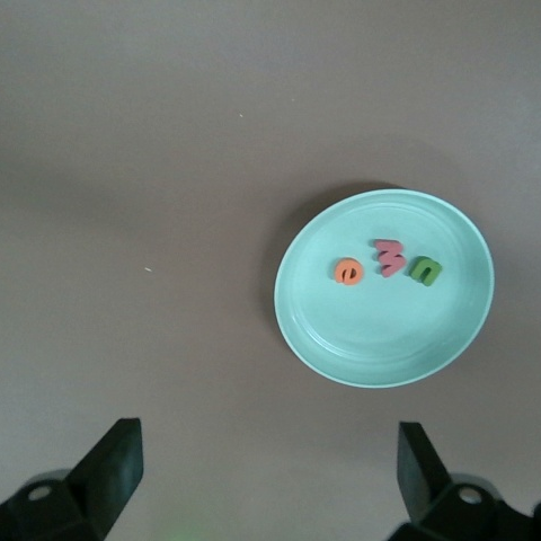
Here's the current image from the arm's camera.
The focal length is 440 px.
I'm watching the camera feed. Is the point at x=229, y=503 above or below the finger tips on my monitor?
below
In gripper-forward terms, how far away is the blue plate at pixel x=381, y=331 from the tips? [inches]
roughly 10.5 inches
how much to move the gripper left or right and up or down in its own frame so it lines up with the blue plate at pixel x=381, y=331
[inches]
3.6 inches to the right and 1.2 inches down
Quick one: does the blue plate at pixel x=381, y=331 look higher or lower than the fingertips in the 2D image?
higher
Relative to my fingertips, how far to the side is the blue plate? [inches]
3.6 inches to the right
